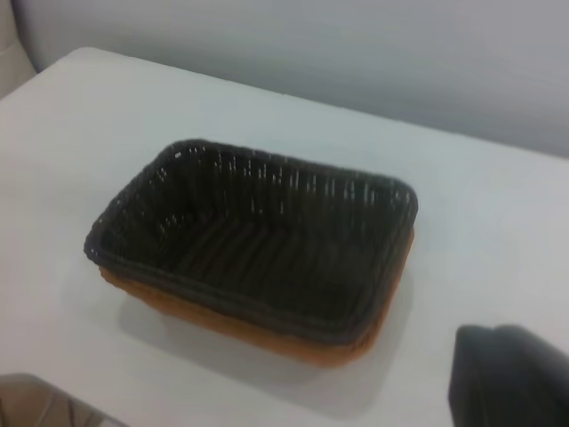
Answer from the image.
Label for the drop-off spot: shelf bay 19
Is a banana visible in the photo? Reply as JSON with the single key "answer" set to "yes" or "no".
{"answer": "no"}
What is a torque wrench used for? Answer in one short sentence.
It tightens a bolt or nut to a set torque.
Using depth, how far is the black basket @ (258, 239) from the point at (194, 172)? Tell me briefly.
Looks like 11.1 centimeters.
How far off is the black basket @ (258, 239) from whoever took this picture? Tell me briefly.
It's roughly 64.9 centimeters from the lens.
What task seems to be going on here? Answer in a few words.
Handling woven baskets
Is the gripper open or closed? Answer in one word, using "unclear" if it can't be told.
Unclear
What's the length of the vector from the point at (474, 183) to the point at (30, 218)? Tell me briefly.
Just about 58.3 centimeters.
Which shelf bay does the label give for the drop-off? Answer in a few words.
Shelf bay 19
